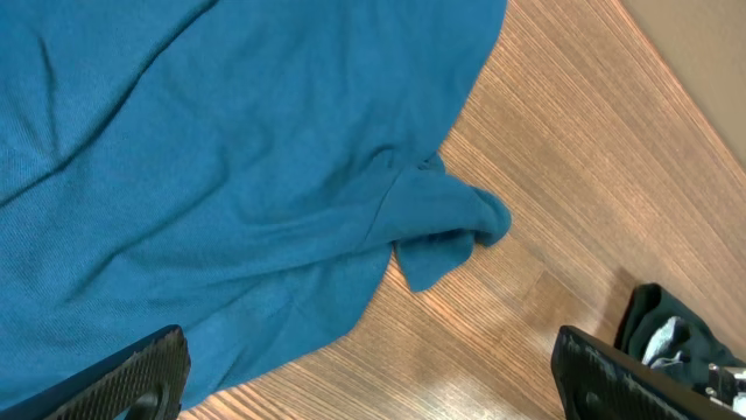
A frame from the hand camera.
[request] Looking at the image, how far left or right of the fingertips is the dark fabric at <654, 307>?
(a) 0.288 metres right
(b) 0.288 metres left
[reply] a
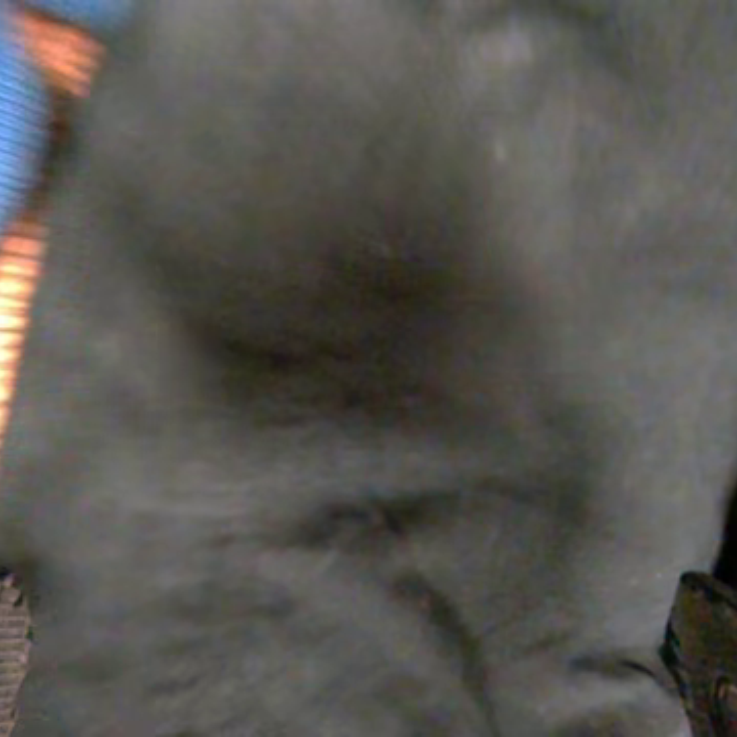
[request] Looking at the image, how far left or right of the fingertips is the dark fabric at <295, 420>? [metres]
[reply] 0.012 metres left
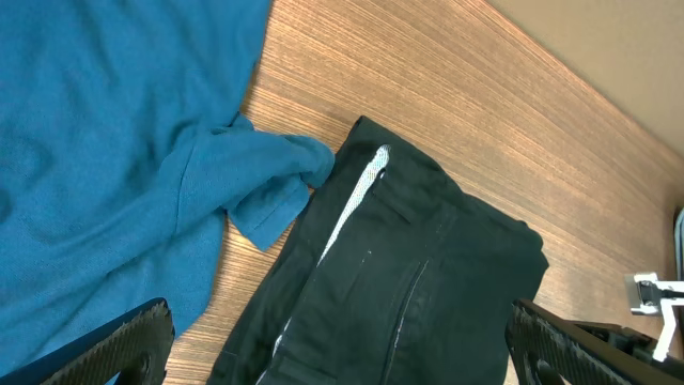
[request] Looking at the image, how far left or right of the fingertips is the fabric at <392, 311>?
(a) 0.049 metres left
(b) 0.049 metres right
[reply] b
